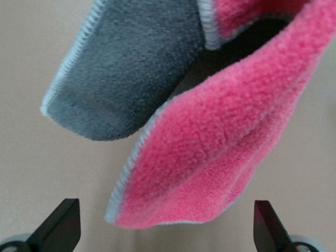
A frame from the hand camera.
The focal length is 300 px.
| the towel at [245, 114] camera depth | 3.6 inches. |
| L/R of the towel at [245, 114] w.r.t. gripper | Right. |
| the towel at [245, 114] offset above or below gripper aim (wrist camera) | 2.4 inches up. |
